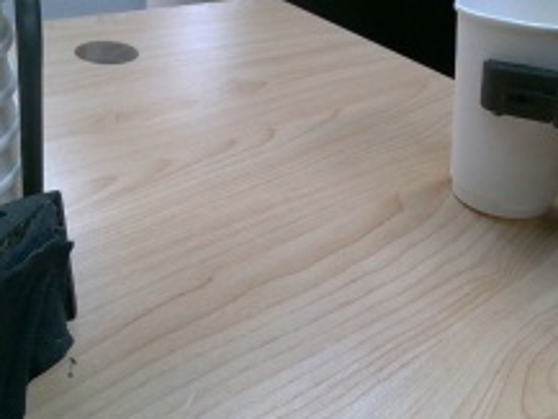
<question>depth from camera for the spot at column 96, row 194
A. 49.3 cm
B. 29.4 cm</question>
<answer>B.</answer>
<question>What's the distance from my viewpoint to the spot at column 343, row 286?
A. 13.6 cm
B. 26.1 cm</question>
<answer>B.</answer>
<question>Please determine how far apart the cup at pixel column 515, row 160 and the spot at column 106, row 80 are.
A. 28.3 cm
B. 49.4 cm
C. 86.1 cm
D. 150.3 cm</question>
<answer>A.</answer>
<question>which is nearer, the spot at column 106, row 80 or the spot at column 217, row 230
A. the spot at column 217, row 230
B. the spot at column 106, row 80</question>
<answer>A.</answer>
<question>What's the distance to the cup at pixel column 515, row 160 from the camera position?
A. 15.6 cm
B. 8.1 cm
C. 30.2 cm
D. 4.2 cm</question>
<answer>C.</answer>
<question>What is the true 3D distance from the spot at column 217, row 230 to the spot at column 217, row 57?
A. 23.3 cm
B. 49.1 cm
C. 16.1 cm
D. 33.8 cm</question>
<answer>A.</answer>
